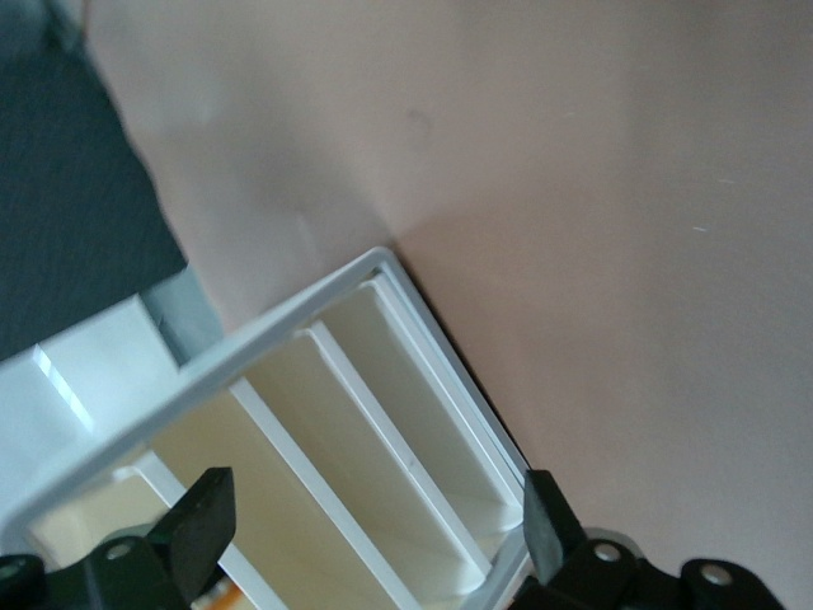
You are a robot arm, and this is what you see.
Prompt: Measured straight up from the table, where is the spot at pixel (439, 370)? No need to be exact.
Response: It's 0.02 m up.

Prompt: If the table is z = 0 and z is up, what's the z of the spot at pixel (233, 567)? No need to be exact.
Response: It's 0.22 m up.

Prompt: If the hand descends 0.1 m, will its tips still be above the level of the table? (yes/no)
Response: yes

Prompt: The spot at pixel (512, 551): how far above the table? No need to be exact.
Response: It's 0.05 m up.

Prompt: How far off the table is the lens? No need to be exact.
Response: It's 0.25 m up.

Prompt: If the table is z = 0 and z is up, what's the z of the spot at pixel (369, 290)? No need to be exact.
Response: Its height is 0.03 m.

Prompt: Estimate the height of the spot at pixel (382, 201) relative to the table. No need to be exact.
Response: It's 0.00 m up.

